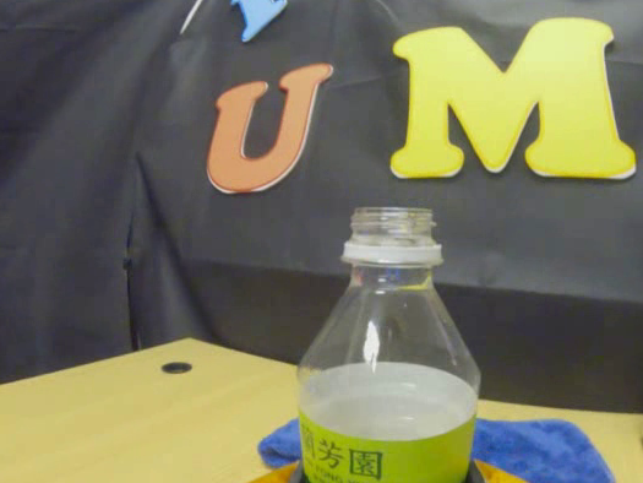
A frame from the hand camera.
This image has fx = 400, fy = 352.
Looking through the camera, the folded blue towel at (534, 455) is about 27.3 cm away.
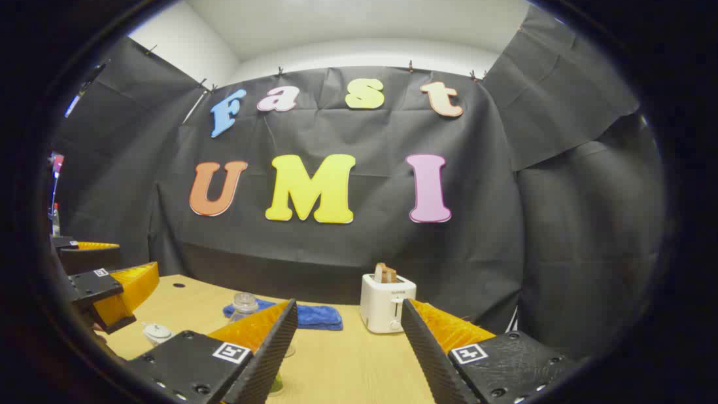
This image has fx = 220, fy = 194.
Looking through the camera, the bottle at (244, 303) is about 19.3 cm away.
